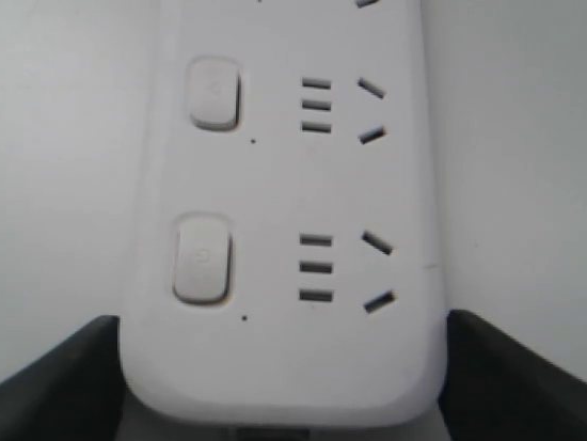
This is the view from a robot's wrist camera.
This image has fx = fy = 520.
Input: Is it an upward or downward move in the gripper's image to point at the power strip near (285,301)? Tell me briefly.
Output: Move the hand up.
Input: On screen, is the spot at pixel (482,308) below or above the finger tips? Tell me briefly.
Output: In the photo, the spot at pixel (482,308) is above the finger tips.
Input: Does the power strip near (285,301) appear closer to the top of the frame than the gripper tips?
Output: Yes.
